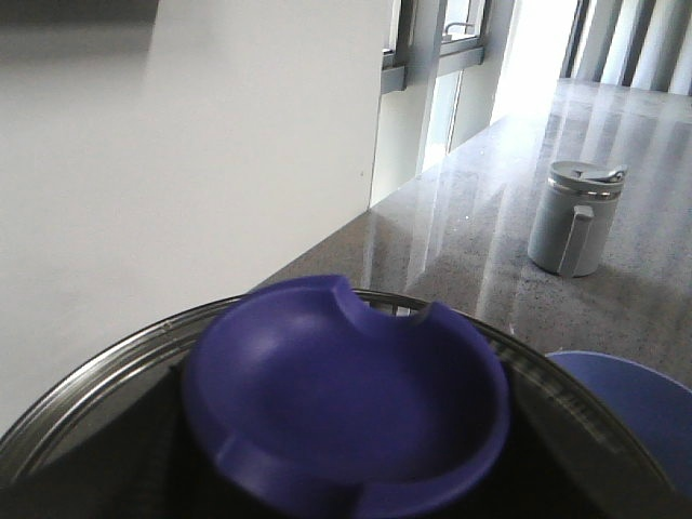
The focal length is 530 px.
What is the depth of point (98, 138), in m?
0.34
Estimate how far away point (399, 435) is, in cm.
9.7
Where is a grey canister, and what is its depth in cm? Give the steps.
Location: (580, 199)
Edge pixels: (557, 273), (590, 164)
Apparent span = √((590 - 557)² + (273 - 164)²) = 114 px
Physical span ≈ 13.7 cm
Distance = focal length · physical span / apparent span = 530 · 13.7 / 114 = 63.7 cm
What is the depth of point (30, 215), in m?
0.32
